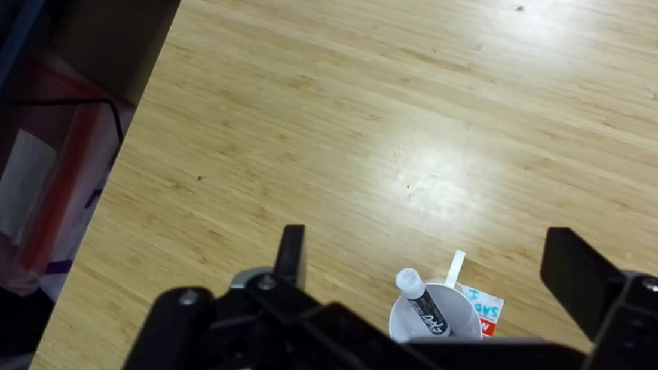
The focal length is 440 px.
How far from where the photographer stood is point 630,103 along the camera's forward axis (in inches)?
15.44

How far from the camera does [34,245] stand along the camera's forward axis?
826 millimetres

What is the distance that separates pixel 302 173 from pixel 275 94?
0.321 feet

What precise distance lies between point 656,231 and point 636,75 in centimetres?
14.2

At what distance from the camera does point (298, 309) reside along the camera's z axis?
102 mm

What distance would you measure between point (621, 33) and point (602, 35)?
16 millimetres

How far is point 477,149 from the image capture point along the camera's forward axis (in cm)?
42.9

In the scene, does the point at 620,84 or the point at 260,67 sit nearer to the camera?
the point at 620,84

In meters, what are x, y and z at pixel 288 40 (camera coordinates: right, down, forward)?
(-0.046, -0.166, 0.506)

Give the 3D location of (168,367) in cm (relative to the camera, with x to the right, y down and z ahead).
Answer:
(-3.1, 3.6, 8.6)

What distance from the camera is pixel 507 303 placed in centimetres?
40.7

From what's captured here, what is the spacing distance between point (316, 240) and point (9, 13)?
0.467 meters

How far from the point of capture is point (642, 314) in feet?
0.307

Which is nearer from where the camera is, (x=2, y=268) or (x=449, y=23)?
(x=449, y=23)

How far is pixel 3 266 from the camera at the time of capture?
2.765 ft

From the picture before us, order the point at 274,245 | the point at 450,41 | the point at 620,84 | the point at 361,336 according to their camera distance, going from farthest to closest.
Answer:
the point at 274,245 > the point at 450,41 > the point at 620,84 > the point at 361,336

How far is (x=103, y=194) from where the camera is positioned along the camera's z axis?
1.842ft

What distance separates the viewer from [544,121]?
413mm

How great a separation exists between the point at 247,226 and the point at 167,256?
0.356 ft

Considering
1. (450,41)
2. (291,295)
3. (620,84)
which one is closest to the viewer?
(291,295)

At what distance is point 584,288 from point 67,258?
0.933 metres

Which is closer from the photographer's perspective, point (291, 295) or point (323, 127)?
point (291, 295)

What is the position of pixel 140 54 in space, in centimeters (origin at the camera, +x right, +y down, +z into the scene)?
(-31.7, -22.1, 75.2)
